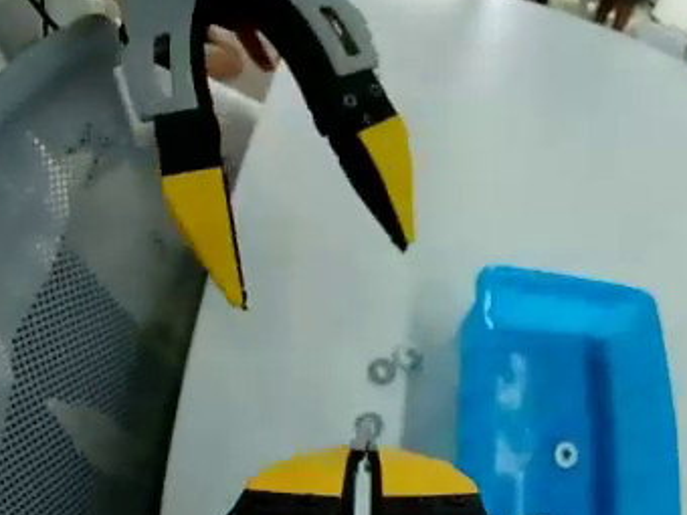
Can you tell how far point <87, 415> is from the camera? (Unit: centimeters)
About 19.4 centimeters.
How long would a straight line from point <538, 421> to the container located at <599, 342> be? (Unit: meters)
About 0.073 meters.
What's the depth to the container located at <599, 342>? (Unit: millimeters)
About 245 millimeters.
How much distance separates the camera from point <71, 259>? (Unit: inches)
About 7.9 inches.
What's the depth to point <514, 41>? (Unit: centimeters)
About 47.5 centimeters.
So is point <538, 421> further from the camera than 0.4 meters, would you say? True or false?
False.
